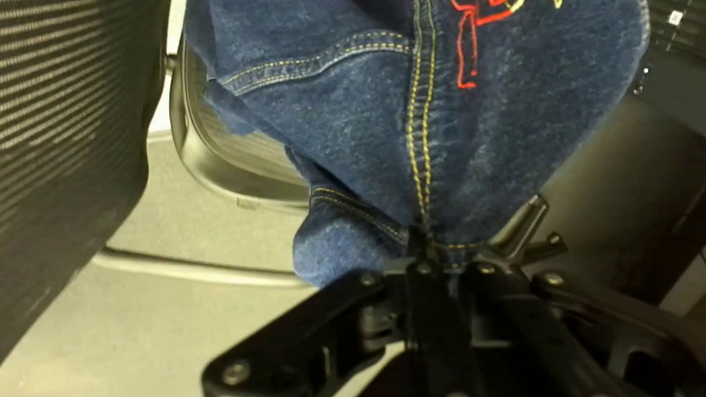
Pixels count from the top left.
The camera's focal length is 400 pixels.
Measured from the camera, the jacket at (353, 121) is 16.0 cm away.
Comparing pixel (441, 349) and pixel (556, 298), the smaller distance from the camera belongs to pixel (441, 349).
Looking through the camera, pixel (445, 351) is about 8.4 cm away.
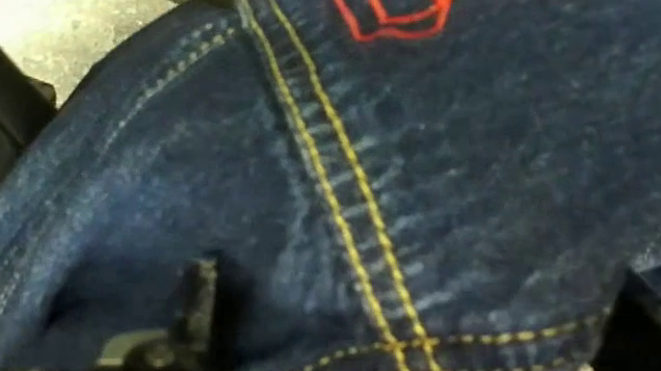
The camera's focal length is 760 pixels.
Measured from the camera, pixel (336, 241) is 14.2 cm away.
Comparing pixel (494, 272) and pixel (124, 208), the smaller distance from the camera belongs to pixel (494, 272).
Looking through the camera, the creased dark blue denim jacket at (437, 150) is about 14.6 cm away.
